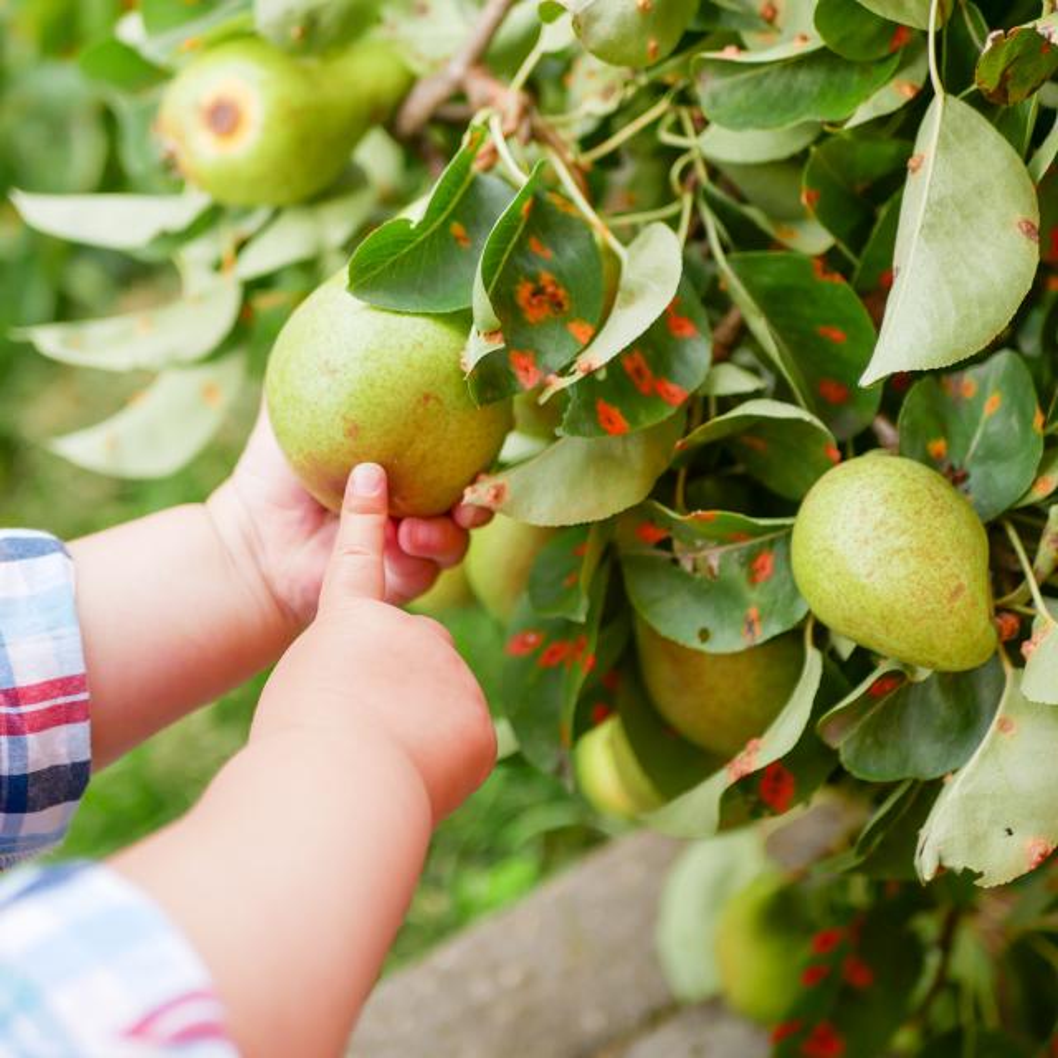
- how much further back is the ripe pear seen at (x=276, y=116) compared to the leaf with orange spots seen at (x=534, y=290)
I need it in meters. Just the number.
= 0.137
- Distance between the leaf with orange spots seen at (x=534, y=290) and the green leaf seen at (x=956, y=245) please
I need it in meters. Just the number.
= 0.117
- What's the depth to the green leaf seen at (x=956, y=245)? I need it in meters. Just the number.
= 0.582
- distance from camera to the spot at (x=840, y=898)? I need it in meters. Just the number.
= 0.866
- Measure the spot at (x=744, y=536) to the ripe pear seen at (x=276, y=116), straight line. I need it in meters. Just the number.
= 0.235
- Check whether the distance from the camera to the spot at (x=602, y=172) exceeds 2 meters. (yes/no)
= No
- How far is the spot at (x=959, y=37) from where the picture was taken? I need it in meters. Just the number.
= 0.617
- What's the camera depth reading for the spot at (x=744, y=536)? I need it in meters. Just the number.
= 0.648
